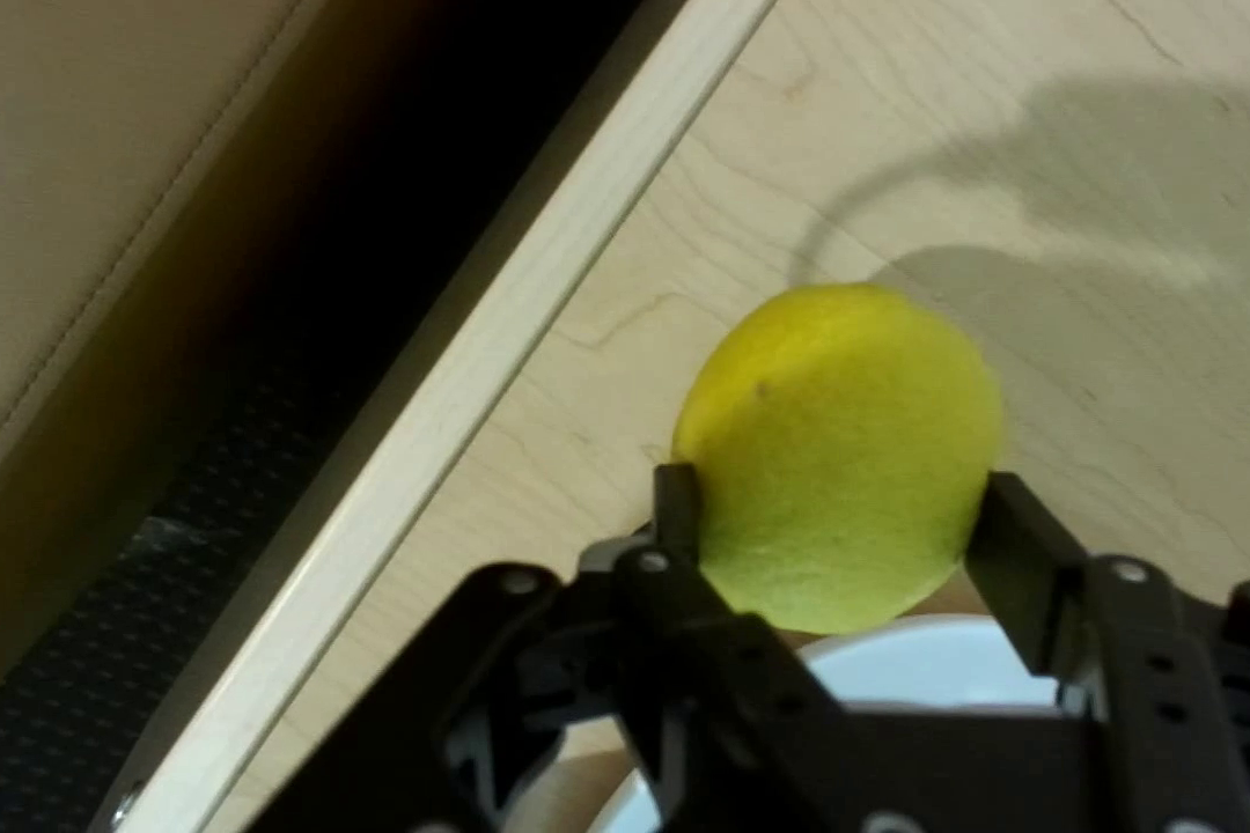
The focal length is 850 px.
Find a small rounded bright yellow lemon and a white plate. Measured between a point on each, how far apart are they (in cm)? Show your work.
Small rounded bright yellow lemon: at (837, 426), depth: about 15.4 cm
White plate: at (935, 663), depth: about 28.3 cm
Gap in the image plane: about 9.7 cm
Depth gap = 28.3 - 15.4 = 12.9 cm
Total distance = sqrt(gap in the image plane^2 + depth gap^2) = sqrt(9.7^2 + 12.9^2) = 16.1 cm
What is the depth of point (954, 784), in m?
0.081
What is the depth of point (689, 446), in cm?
16.5
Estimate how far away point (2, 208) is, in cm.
21.3
